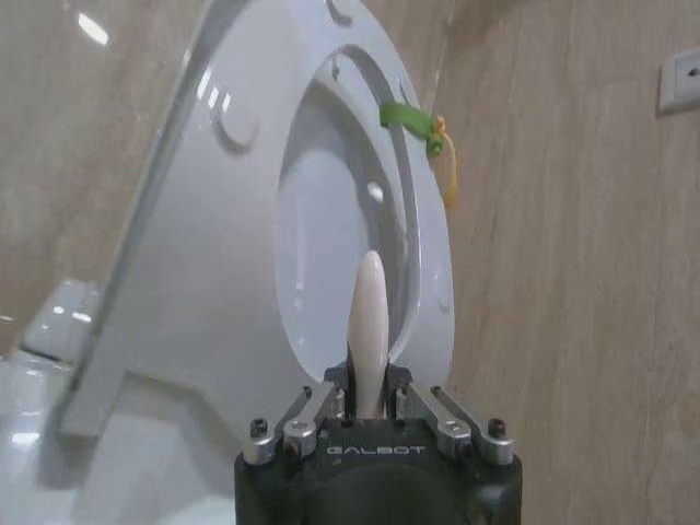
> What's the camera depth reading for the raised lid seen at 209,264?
27.6cm
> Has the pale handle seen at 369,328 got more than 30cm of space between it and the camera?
No
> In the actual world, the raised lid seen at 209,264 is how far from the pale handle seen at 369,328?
14.8cm
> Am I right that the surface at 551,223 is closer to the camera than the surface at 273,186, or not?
No
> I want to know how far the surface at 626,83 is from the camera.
71.7cm
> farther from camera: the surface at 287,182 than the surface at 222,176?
Yes
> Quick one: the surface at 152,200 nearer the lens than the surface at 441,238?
Yes
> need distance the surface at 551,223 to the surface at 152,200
75.7cm
